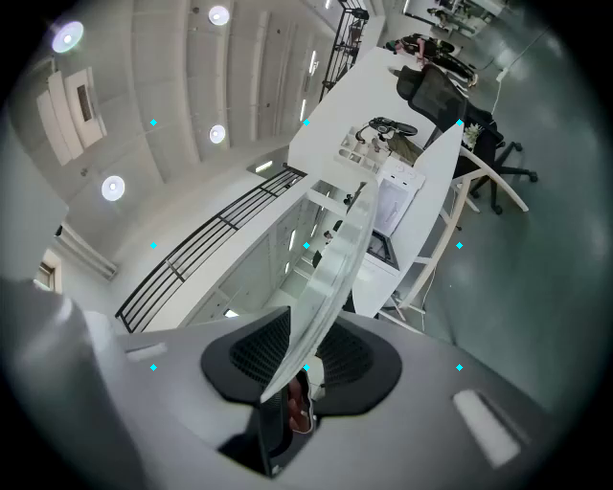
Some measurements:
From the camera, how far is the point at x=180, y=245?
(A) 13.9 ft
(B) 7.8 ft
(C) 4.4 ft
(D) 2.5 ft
B
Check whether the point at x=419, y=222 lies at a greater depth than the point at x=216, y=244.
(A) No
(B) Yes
A
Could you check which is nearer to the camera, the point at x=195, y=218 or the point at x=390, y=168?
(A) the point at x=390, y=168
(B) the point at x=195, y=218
A
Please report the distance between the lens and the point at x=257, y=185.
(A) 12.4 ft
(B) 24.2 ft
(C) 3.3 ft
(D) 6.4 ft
A
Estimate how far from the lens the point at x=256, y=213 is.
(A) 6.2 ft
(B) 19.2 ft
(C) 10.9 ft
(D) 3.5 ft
C
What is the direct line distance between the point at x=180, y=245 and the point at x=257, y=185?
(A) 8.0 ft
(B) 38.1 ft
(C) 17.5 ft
A
